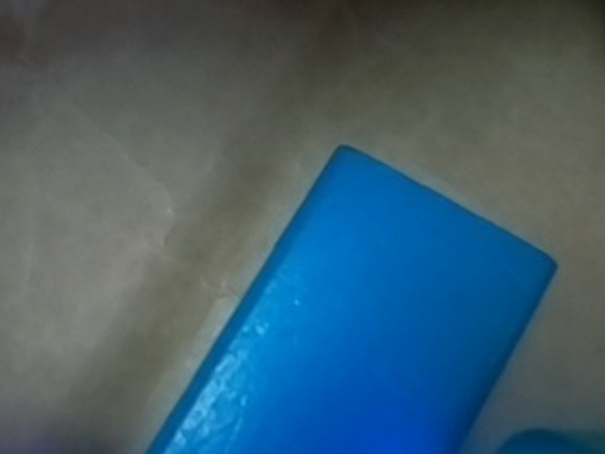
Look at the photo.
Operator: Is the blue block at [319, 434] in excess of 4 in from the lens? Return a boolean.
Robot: False
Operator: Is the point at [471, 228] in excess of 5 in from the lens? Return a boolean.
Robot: False
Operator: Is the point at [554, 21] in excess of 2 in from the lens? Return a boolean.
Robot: True
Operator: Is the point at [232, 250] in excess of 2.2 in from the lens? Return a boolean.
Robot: True
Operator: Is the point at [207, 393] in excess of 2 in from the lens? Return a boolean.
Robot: True
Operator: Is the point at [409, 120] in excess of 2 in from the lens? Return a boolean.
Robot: True
